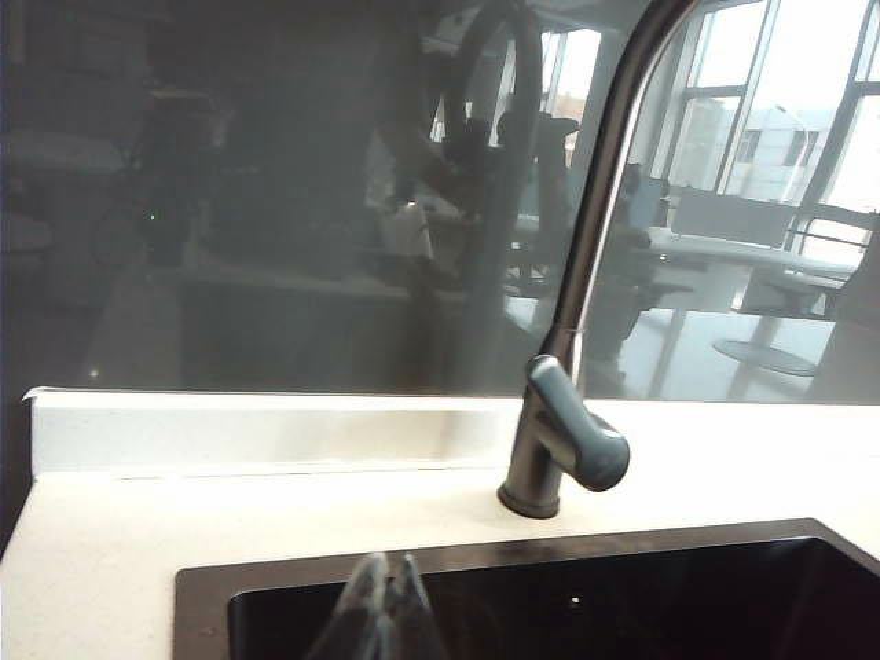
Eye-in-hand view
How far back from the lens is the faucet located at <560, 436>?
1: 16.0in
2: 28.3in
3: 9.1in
1: 16.0in
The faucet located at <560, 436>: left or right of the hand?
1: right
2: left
1: right
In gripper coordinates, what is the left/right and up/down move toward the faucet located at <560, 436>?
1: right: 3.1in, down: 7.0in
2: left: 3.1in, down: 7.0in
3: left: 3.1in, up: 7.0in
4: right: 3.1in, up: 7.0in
1: right: 3.1in, down: 7.0in
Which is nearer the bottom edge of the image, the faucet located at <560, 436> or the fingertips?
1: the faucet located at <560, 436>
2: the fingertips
2: the fingertips
